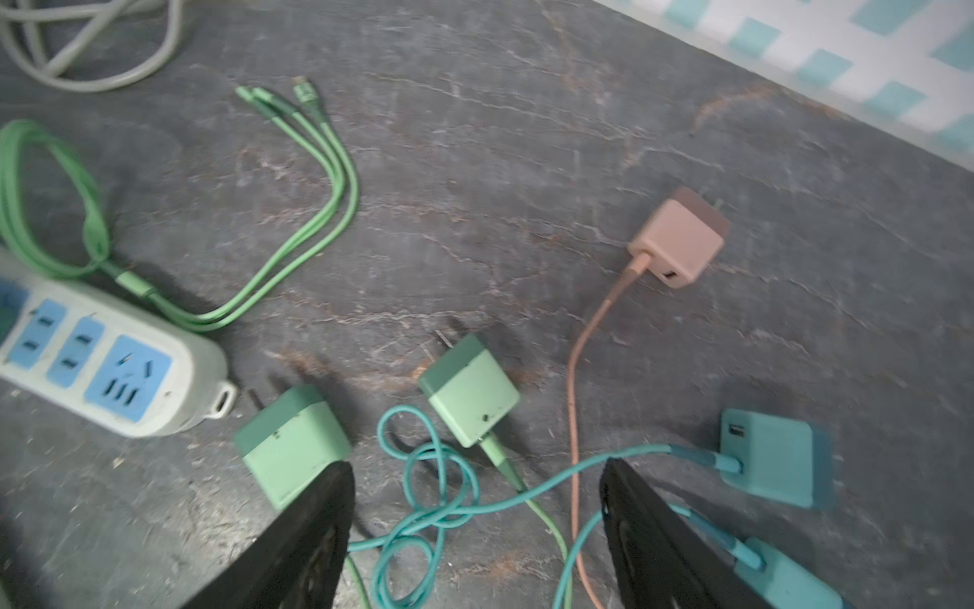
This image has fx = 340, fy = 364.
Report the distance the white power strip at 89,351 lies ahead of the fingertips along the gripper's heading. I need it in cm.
8.9 cm
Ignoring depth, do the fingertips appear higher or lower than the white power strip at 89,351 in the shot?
lower
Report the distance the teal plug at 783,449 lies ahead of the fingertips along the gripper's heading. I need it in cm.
6.5 cm
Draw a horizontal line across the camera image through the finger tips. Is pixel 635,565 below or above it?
below
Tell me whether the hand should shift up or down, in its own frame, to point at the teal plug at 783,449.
down
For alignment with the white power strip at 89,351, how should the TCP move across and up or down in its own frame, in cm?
left by 20.5 cm and down by 2.1 cm
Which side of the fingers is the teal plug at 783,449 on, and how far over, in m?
right by 0.167 m
